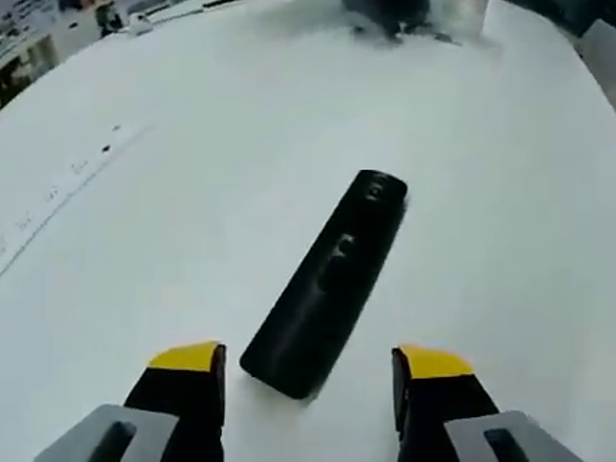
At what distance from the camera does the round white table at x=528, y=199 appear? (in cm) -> 21.1
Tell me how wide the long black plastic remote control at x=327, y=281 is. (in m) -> 0.043
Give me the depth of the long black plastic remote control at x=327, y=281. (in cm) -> 16.0
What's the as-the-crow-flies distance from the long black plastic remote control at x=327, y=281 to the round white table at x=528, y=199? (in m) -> 0.186
